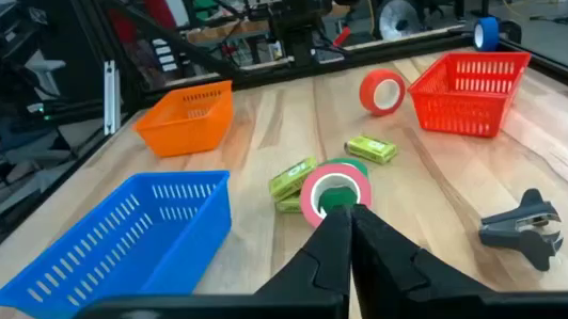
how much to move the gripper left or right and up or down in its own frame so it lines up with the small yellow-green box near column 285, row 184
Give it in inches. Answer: 1.9 to the left; 3.2 down
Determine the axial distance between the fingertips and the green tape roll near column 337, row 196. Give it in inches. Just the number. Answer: 7.6
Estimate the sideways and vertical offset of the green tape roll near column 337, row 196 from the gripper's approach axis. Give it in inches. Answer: 0.1 to the right; 3.2 down
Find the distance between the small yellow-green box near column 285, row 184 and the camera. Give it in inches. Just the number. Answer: 13.4
